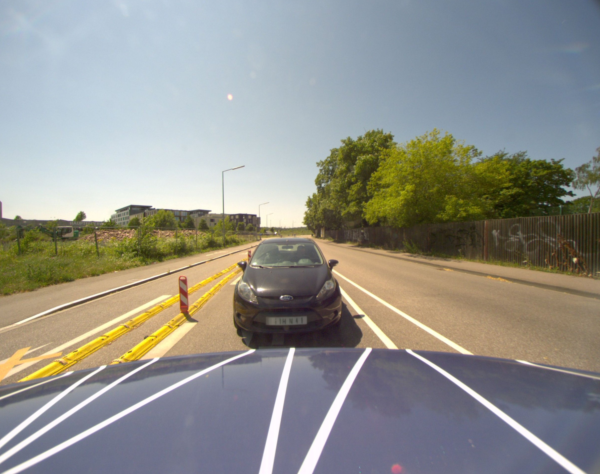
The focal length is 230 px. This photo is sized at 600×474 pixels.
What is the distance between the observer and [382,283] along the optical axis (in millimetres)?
7504

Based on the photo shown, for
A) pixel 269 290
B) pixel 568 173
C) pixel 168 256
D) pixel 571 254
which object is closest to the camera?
pixel 269 290

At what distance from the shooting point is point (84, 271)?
8.28 meters

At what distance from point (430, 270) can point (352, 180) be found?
14628mm

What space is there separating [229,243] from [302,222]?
40277 millimetres

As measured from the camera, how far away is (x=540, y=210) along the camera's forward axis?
4504cm

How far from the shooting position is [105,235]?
29182 millimetres

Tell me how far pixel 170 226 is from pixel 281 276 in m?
69.2

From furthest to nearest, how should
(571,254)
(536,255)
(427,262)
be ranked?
(427,262)
(536,255)
(571,254)

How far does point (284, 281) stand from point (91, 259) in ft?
47.6

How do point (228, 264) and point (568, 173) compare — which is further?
point (568, 173)

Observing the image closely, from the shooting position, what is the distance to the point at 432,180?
13.7m

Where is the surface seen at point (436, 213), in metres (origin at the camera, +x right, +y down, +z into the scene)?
(9.34, -1.60, 15.86)

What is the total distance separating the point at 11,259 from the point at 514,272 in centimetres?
2474

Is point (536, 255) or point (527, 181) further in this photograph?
point (527, 181)

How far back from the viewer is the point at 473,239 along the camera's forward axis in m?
11.9

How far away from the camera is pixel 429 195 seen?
49.3 ft

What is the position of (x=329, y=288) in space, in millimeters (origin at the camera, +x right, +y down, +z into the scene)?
(459, 797, 3557)

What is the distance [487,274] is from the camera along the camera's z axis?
9050 mm

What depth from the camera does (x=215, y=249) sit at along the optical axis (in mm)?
21310

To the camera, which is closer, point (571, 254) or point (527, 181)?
point (571, 254)

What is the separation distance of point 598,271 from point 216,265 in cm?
1499

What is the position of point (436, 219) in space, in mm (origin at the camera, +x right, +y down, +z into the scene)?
(8359, -1071, 14195)
